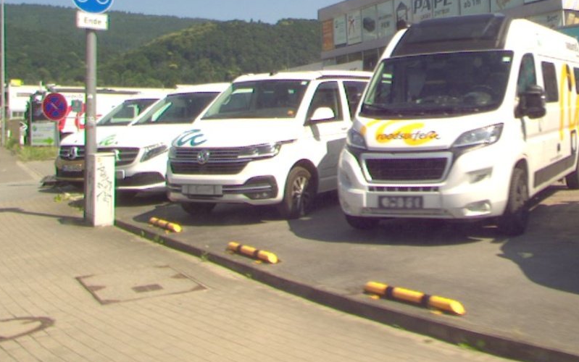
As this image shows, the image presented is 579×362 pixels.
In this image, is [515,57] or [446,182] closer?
[446,182]

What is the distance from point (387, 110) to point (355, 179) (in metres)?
0.95

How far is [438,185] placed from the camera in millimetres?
7076

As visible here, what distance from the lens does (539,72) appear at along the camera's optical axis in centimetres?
834

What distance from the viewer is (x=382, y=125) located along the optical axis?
772 cm

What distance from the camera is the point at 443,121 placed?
735cm

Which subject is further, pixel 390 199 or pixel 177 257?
pixel 177 257

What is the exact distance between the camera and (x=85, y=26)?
11.1 metres

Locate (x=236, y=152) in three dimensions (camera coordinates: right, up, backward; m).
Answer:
(-0.63, 0.35, -9.21)

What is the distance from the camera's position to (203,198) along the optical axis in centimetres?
938

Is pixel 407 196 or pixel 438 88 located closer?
pixel 407 196

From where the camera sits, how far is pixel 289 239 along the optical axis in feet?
26.8

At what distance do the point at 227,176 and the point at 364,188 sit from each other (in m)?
2.31

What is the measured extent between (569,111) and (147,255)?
237 inches

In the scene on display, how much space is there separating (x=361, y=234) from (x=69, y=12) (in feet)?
18.2

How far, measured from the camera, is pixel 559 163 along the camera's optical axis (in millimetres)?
9186

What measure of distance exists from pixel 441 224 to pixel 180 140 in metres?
3.65

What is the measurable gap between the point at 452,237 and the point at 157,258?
10.4 ft

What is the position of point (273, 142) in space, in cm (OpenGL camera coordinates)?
(-17, 47, -920)

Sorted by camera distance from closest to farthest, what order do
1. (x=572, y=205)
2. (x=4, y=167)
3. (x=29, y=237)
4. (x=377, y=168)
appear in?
1. (x=377, y=168)
2. (x=572, y=205)
3. (x=29, y=237)
4. (x=4, y=167)

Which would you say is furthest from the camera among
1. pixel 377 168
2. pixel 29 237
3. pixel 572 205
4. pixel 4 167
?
pixel 4 167

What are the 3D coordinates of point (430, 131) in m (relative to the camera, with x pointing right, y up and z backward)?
(1.47, 0.49, -7.30)

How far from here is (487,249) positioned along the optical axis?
22.7ft
